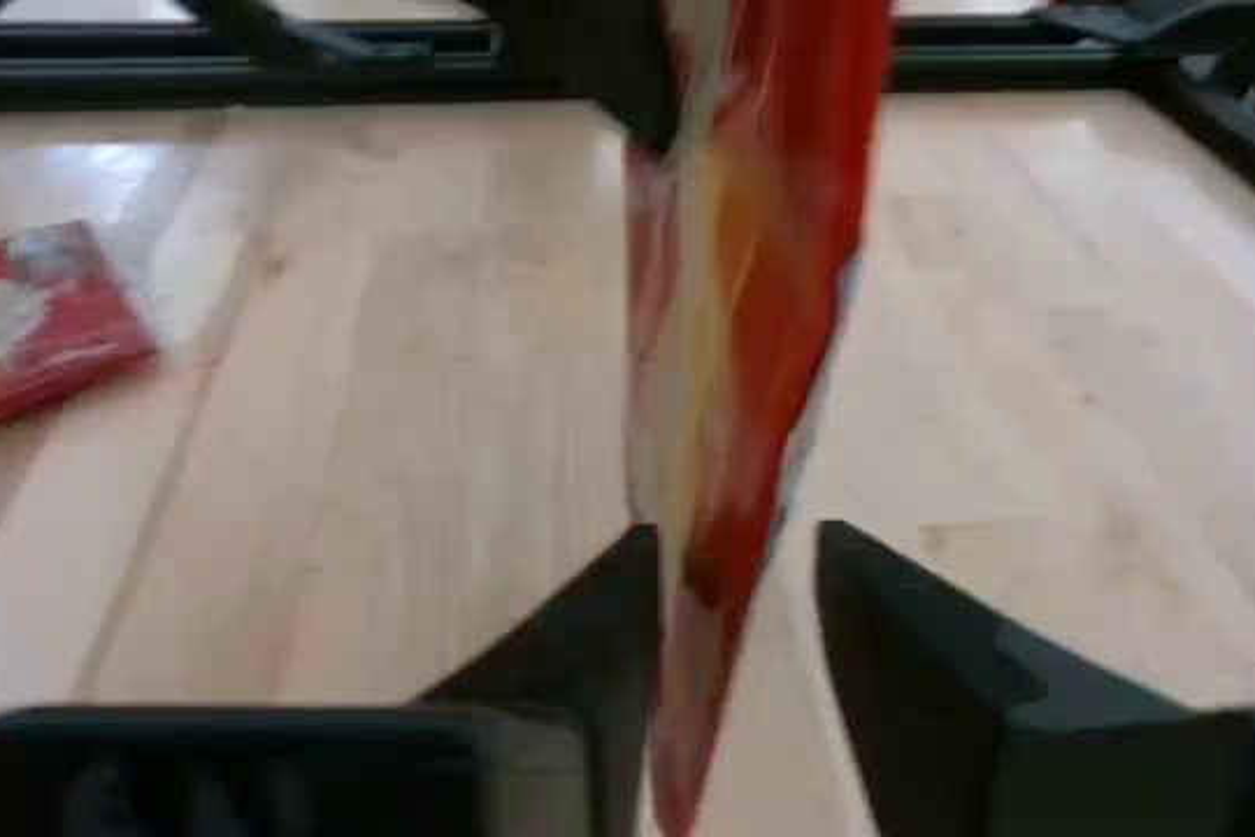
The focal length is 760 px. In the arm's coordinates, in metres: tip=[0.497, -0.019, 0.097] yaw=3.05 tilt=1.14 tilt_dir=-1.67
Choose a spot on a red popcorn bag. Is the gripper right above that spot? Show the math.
Red popcorn bag: at (31, 328)
Going straight down, the gripper lands at: (733, 551)
Offset right in the image ≈ -0.231 m
Offset up in the image ≈ 0.144 m
Image right, in the arm's axes = (cos(yaw), sin(yaw)) = (cos(3.05), sin(3.05)) = (-0.996, 0.091)
Image up, in the arm's axes = (-sin(yaw), cos(yaw)) = (-0.091, -0.996)
Move = offset right × image right + offset up × image up = -0.231 × (-0.996, 0.091) + 0.144 × (-0.091, -0.996) = (0.217, -0.164) m
Target = tip + move = (0.497, -0.019) + (0.217, -0.164) = (0.714, -0.183) m
Distance to move = √(0.217² + (-0.164)²) = 0.272 m
Lined up (within 0.02 m)? 0.272 ≥ 0.02, so no
